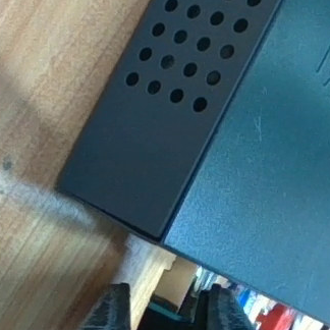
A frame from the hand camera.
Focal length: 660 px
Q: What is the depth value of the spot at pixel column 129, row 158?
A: 11.5 centimetres
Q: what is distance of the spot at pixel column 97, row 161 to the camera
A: 11.8 centimetres
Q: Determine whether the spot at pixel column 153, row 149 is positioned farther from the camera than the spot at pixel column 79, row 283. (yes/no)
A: no
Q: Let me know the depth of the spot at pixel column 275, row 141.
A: 12.9 centimetres
